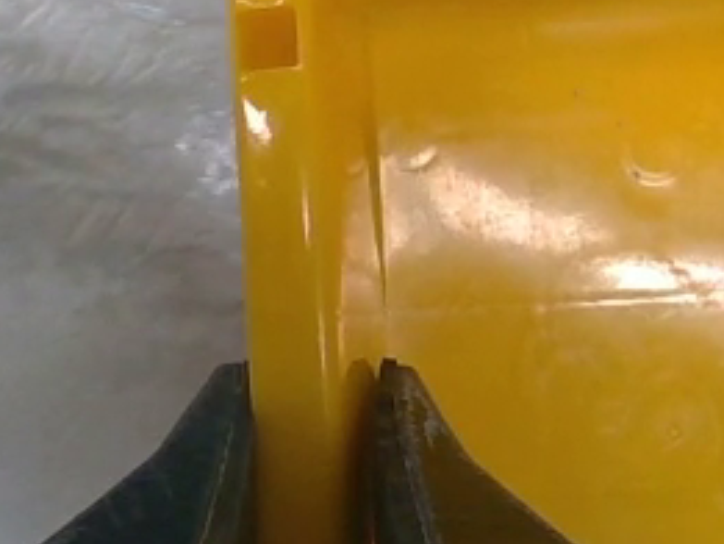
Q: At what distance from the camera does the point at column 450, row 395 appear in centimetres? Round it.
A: 19 cm
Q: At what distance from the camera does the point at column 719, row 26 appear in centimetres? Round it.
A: 19 cm
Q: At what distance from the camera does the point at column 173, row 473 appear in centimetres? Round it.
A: 10 cm
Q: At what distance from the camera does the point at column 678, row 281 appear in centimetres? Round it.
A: 19 cm
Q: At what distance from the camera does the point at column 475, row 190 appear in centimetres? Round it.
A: 19 cm
